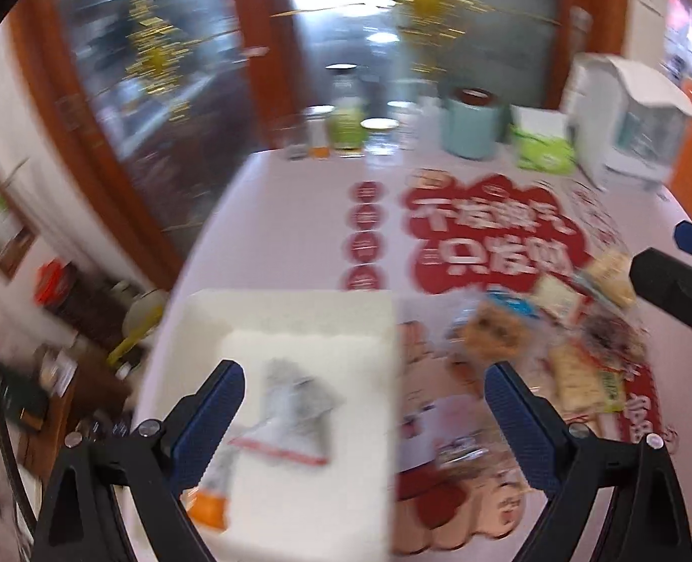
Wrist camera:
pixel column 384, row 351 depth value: 356mm
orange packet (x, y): column 210, row 500
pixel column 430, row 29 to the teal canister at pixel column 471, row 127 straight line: 227mm
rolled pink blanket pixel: rolled pink blanket not found
